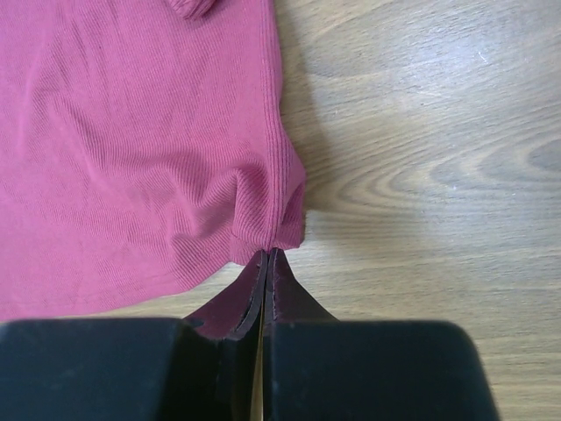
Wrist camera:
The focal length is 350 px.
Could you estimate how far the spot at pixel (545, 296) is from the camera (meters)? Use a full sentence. The spot at pixel (545, 296) appears at a camera distance of 0.169 meters.
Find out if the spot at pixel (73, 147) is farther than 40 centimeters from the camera No.
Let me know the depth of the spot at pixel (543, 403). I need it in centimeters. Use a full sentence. From the lens, the spot at pixel (543, 403) is about 18.3 centimeters away.
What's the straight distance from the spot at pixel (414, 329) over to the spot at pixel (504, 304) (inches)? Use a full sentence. The actual distance between the spot at pixel (414, 329) and the spot at pixel (504, 304) is close to 7.0 inches.
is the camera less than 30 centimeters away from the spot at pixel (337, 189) Yes.
